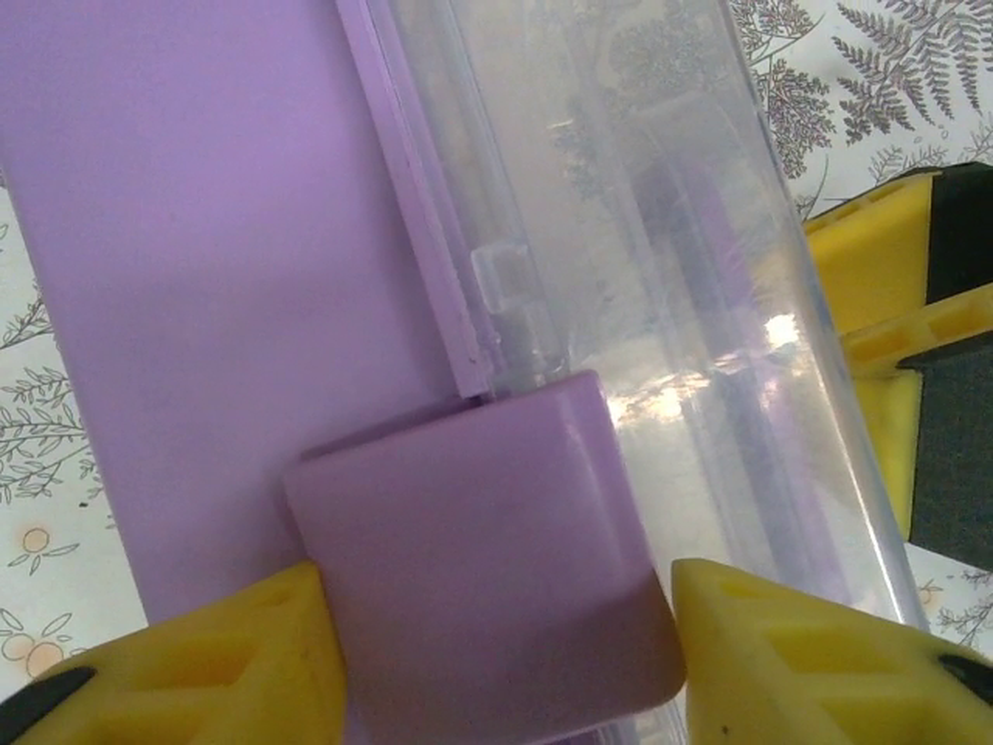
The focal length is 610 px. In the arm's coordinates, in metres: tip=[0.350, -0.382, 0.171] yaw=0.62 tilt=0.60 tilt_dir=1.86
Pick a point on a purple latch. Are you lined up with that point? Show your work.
Purple latch: at (467, 530)
Going straight down, the gripper lands at: (513, 594)
Offset right in the image ≈ -0.008 m
Offset up in the image ≈ 0.012 m
Image right, in the arm's axes = (cos(yaw), sin(yaw)) = (cos(0.62), sin(0.62)) = (0.814, 0.581)
Image up, in the arm's axes = (-sin(yaw), cos(yaw)) = (-0.581, 0.814)
Move = offset right * image right + offset up * image up = -0.008 * (0.814, 0.581) + 0.012 * (-0.581, 0.814) = (-0.013, 0.005) m
Target = tip + move = (0.350, -0.382) + (-0.013, 0.005) = (0.337, -0.377) m
Distance to move = sqrt((-0.013)^2 + 0.005^2) = 0.014 m
Lined up (within 0.02 m)? 0.014 < 0.02, so yes
